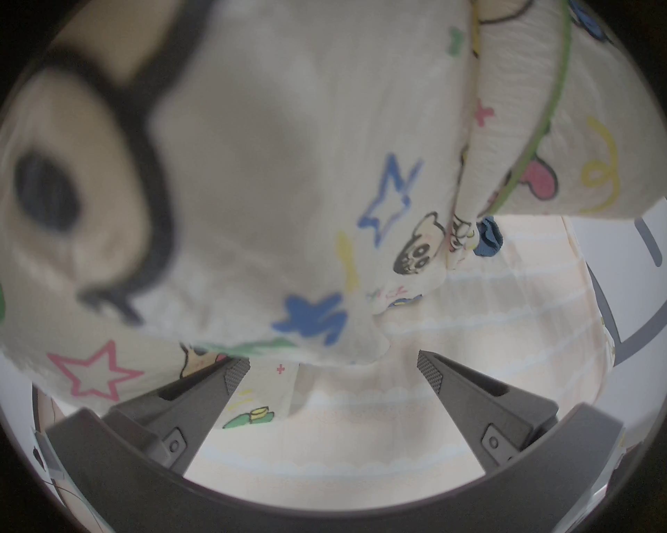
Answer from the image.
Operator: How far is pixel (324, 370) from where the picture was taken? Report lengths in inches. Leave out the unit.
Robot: 6.5
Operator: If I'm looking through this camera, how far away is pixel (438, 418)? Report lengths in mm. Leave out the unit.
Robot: 131
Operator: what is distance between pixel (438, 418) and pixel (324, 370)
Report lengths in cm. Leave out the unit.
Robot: 13.1
